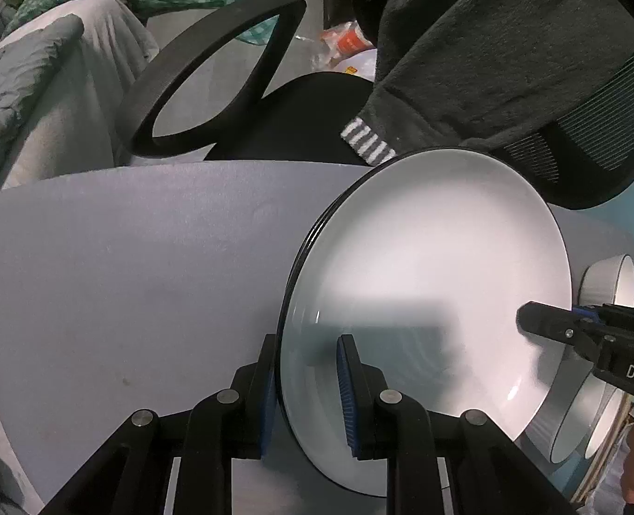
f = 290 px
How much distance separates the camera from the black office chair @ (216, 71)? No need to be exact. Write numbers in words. Seven hundred seventy-six millimetres.
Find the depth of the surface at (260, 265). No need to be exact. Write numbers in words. One hundred fifty-three millimetres.
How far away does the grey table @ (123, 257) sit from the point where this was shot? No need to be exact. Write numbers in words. One hundred thirty-eight millimetres.
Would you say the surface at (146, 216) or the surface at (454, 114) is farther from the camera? The surface at (454, 114).
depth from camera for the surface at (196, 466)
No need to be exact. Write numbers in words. Forty-five millimetres.
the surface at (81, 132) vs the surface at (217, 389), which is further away The surface at (81, 132).
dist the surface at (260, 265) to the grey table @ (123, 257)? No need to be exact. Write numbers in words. Eighty-two millimetres.
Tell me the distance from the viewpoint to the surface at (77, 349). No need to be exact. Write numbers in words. One hundred twenty-seven millimetres.
